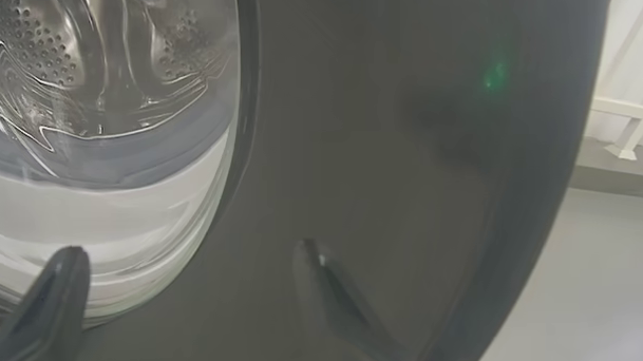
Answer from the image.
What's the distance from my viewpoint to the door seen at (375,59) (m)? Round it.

0.15 m

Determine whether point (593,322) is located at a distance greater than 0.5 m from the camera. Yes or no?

yes

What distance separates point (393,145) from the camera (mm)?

158 mm

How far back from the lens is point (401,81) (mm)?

151 mm

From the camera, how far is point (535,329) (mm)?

948 mm

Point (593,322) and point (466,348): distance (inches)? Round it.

38 in

